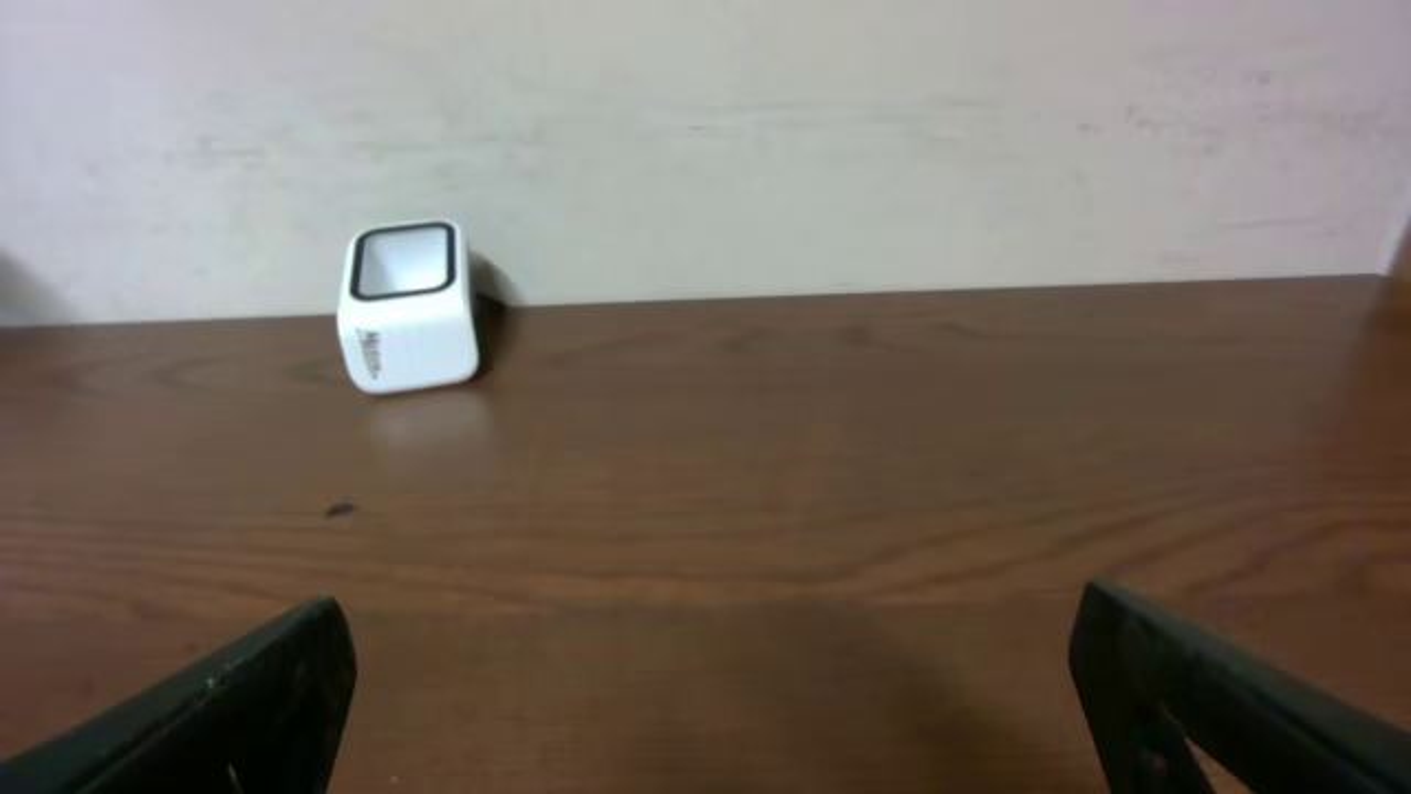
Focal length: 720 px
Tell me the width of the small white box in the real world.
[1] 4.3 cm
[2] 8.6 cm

2

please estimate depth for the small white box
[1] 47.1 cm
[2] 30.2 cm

1

